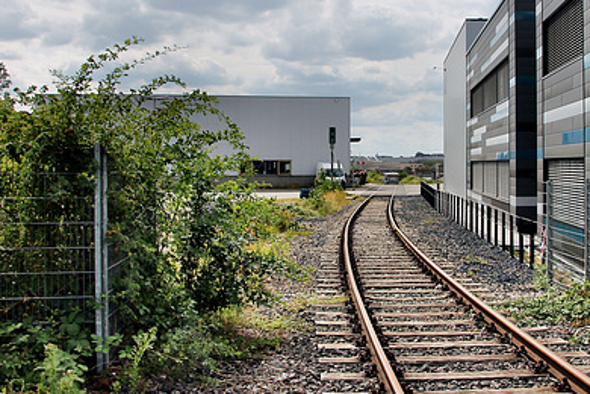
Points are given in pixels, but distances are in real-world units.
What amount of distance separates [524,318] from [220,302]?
3.90 m

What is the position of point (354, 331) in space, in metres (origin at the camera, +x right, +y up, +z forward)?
(0.75, -1.65, 8.17)

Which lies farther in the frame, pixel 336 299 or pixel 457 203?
pixel 457 203

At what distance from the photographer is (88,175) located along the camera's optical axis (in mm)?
6170

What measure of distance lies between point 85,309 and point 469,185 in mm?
29758

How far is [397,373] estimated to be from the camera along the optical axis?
632 centimetres

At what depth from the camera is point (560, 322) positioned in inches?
323

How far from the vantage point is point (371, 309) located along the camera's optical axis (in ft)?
30.5

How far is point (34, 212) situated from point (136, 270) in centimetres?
106

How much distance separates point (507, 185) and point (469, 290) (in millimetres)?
13571

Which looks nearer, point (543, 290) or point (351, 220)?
point (543, 290)

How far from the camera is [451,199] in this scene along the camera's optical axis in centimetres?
2744

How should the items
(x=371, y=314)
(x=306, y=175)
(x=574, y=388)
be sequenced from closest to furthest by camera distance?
(x=574, y=388) < (x=371, y=314) < (x=306, y=175)

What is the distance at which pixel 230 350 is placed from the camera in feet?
23.4

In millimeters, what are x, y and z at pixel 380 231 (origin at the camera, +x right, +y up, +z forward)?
(2844, -1125, 21621)

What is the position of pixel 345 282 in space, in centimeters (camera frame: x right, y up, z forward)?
(91, -150, 1163)

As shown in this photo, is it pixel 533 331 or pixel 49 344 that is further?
pixel 533 331

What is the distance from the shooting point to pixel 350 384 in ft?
20.3

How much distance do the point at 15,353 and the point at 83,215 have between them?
1.28 metres

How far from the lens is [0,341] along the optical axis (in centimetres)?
625

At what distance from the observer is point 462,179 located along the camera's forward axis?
36357mm

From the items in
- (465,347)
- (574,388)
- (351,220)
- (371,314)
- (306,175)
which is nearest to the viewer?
(574,388)

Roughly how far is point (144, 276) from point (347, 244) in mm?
10408
